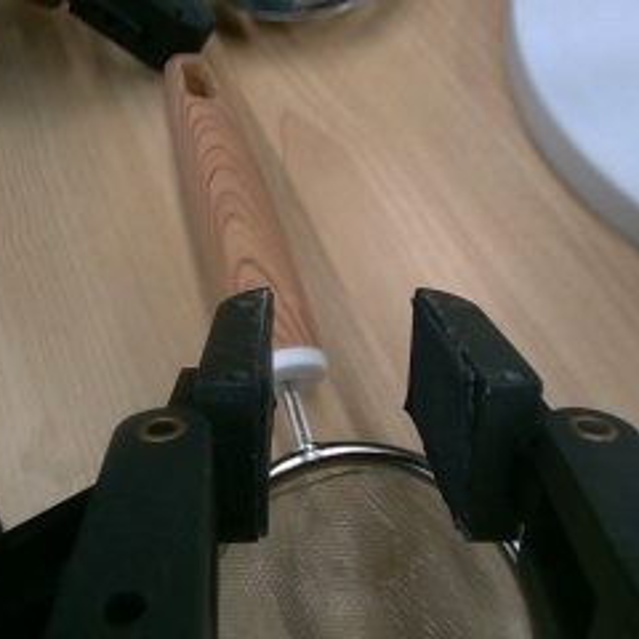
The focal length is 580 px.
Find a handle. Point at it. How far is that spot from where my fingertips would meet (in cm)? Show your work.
Where the fingertips would meet: at (355, 353), depth: about 11.2 cm
Handle: at (238, 232), depth: about 14.2 cm
Forward = object depth - fingertip depth = 14.2 - 11.2 = 3.0 cm
Right of the fingertips: about -2.6 cm
Down from the fingertips: about -2.8 cm
Total distance = sqrt(forward^2 + right^2 + down^2) = sqrt(3.0^2 + (-2.6)^2 + (-2.8)^2) = 4.9 cm
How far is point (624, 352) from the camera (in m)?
0.142
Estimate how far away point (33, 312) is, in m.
0.170
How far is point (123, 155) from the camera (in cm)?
18.9
